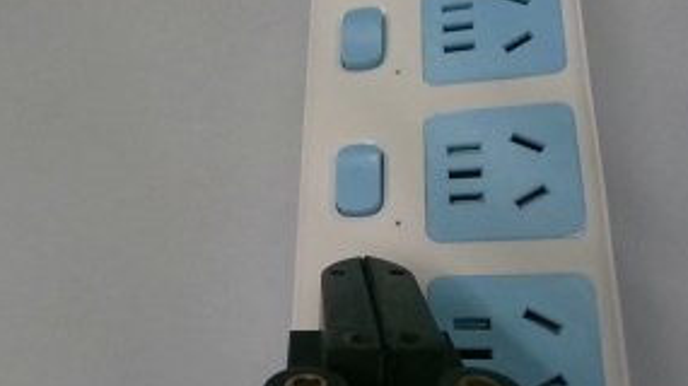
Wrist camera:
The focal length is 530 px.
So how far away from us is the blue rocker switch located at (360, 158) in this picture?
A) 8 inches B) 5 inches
B)
